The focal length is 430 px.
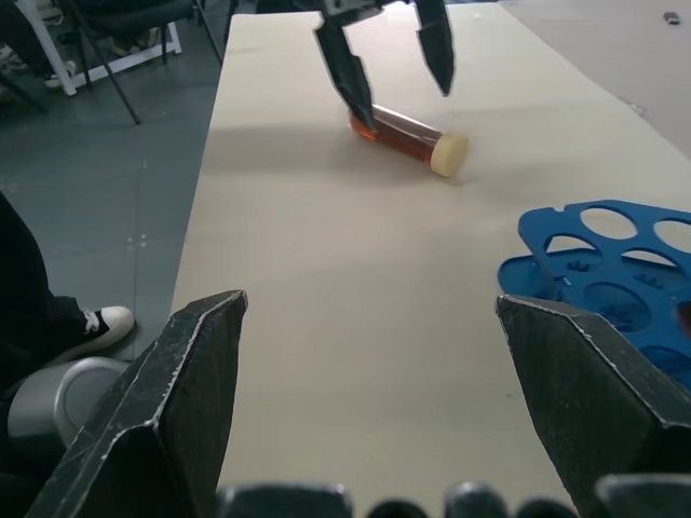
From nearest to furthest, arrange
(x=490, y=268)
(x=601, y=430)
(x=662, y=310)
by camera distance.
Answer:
1. (x=601, y=430)
2. (x=662, y=310)
3. (x=490, y=268)

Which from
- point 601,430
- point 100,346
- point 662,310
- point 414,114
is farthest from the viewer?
point 100,346

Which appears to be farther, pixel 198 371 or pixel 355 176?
pixel 355 176

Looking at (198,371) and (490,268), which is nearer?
(198,371)

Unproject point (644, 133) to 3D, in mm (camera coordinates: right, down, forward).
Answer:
(253, -105, 354)

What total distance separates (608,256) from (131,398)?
0.703 feet

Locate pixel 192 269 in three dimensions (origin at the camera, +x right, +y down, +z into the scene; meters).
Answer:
(-0.092, 0.007, 0.260)

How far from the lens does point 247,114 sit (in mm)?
397

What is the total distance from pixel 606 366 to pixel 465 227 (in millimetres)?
219

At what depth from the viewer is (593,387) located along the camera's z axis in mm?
67

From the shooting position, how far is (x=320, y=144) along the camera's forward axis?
353mm

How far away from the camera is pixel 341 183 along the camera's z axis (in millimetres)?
314

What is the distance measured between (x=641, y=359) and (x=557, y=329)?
0.046ft

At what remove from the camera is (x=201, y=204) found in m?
0.303

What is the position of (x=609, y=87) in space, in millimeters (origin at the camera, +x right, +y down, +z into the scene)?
(266, -170, 419)

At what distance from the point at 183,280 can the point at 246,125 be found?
18.5 centimetres

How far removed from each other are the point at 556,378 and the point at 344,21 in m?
0.256

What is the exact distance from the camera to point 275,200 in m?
0.304

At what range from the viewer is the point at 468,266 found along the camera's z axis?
0.254 metres

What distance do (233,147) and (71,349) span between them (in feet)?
2.786

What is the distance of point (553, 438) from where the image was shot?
3.05 inches

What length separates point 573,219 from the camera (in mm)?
221

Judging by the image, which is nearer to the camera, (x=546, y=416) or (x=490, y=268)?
(x=546, y=416)
